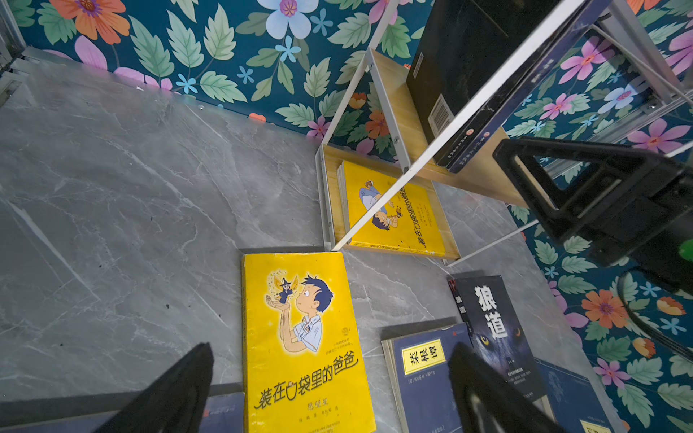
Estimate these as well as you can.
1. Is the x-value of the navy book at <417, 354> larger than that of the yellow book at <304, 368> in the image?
yes
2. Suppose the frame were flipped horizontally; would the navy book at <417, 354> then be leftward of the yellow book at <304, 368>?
yes
